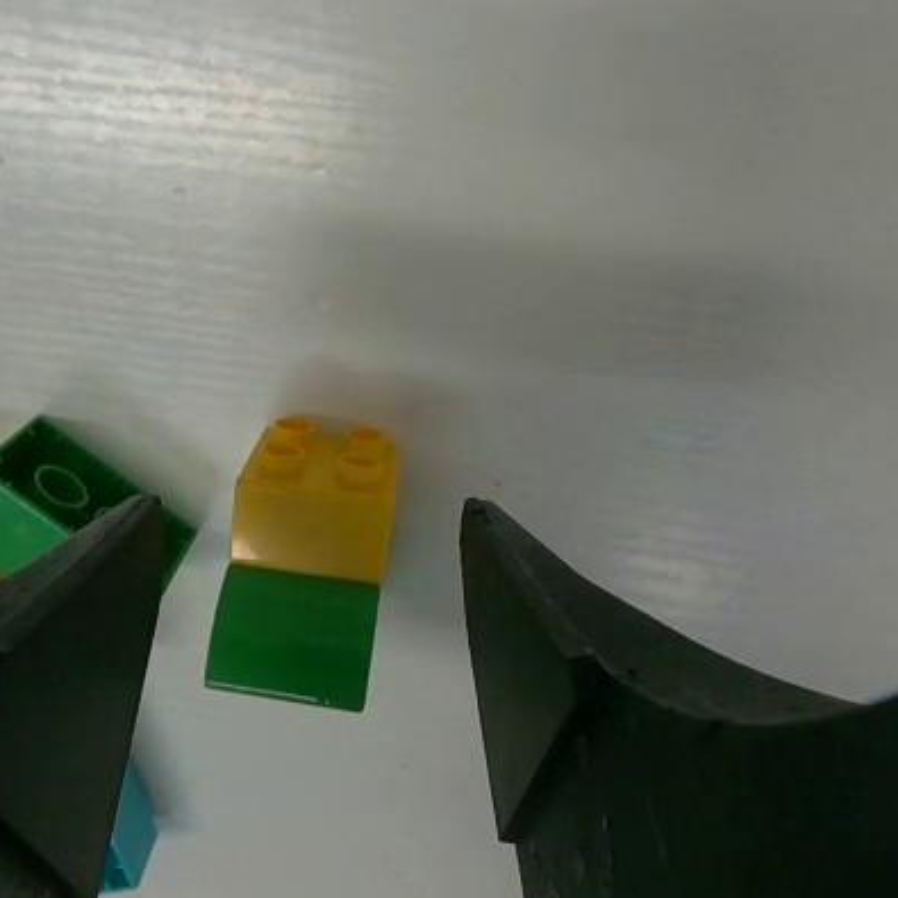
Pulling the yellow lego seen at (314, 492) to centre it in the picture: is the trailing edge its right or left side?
Left
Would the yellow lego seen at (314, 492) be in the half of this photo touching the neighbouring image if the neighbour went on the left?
Yes
